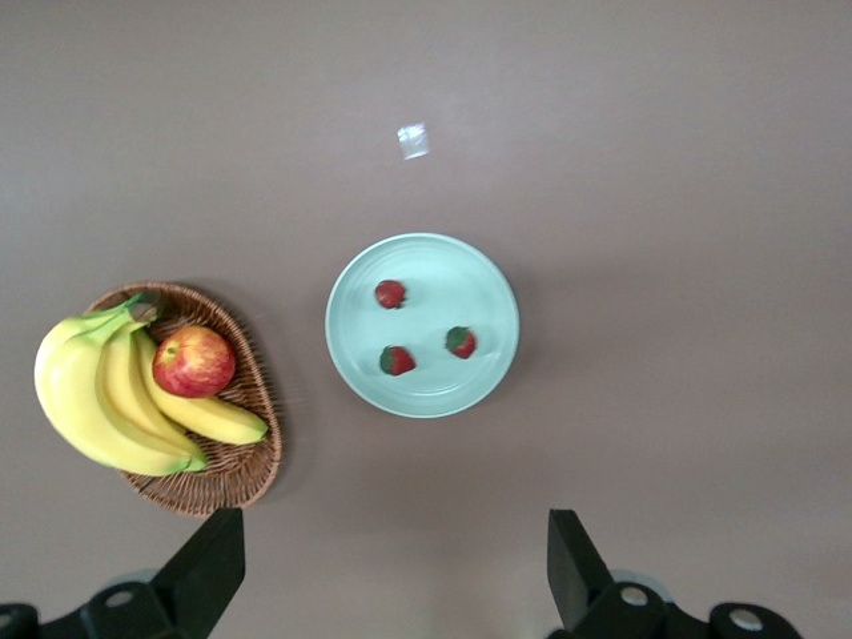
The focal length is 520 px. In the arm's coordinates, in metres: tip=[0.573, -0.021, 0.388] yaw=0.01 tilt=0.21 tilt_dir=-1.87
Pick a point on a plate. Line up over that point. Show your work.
Plate: at (457, 286)
Spot straight below the gripper: (443, 279)
Gap right in the picture ≈ 0.014 m
Gap up in the picture ≈ -0.008 m
Picture right, in the arm's axes = (cos(yaw), sin(yaw)) = (cos(0.01), sin(0.01)) = (1.000, 0.010)
Picture up, in the arm's axes = (-sin(yaw), cos(yaw)) = (-0.010, 1.000)
Move = gap right * picture right + gap up * picture up = 0.014 * (1.000, 0.010) + (-0.008) * (-0.010, 1.000) = (0.014, -0.008) m
New position = tip + move = (0.573, -0.021) + (0.014, -0.008) = (0.587, -0.029) m
Distance to move = sqrt(0.014^2 + (-0.008)^2) = 0.016 m
Lined up already (within 0.02 m)? 0.016 < 0.02, so yes
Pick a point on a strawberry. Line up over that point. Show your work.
Strawberry: at (394, 362)
Spot straight below the gripper: (443, 279)
Gap right in the picture ≈ -0.051 m
Gap up in the picture ≈ -0.082 m
Picture right, in the arm's axes = (cos(yaw), sin(yaw)) = (cos(0.01), sin(0.01)) = (1.000, 0.010)
Picture up, in the arm's axes = (-sin(yaw), cos(yaw)) = (-0.010, 1.000)
Move = gap right * picture right + gap up * picture up = -0.051 * (1.000, 0.010) + (-0.082) * (-0.010, 1.000) = (-0.050, -0.083) m
New position = tip + move = (0.573, -0.021) + (-0.050, -0.083) = (0.523, -0.104) m
Distance to move = sqrt((-0.050)^2 + (-0.083)^2) = 0.097 m
Lined up already (within 0.02 m)? 0.097 >= 0.02, so no
